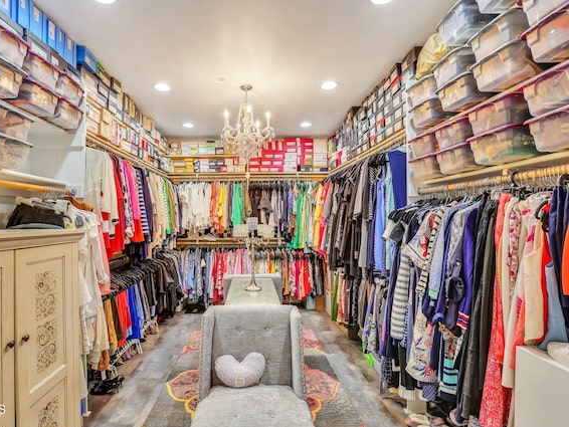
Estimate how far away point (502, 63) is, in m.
1.514
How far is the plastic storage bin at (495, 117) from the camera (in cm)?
157.1
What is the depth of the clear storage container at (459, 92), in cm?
184.0
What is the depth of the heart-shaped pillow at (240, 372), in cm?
175.6
